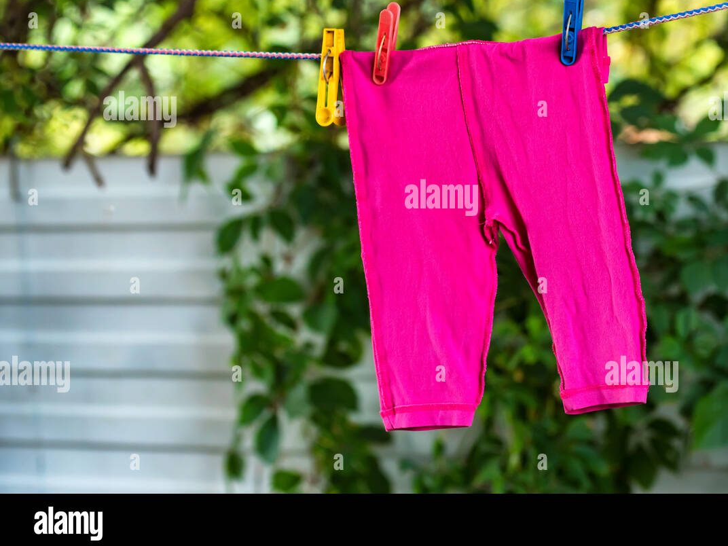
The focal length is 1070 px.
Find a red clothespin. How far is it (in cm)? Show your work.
Pixel: (386, 41)
Opposite edges: (378, 83), (393, 1)
Size in the image = sqrt((393 - 378)^2 + (83 - 1)^2) = 83 px
True size ≈ 6.5 cm
Distance = focal length * true size / size in the image = 1070 * 6.5 / 83 = 83.8 cm
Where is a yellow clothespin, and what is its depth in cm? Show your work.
Pixel: (329, 78)
Opposite edges: (326, 125), (332, 28)
Size in the image = sqrt((332 - 326)^2 + (125 - 28)^2) = 97 px
True size ≈ 7.7 cm
Distance = focal length * true size / size in the image = 1070 * 7.7 / 97 = 84.9 cm
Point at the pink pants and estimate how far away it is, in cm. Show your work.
Pixel: (483, 190)
Opposite edges: (465, 42), (468, 424)
Size in the image = sqrt((468 - 465)^2 + (424 - 42)^2) = 382 px
True size ≈ 30.7 cm
Distance = focal length * true size / size in the image = 1070 * 30.7 / 382 = 86.0 cm
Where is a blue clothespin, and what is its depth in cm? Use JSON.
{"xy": [572, 21], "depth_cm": 81.7}
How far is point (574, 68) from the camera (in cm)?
84.6
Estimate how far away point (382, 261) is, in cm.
86.6
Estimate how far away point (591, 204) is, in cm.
84.9
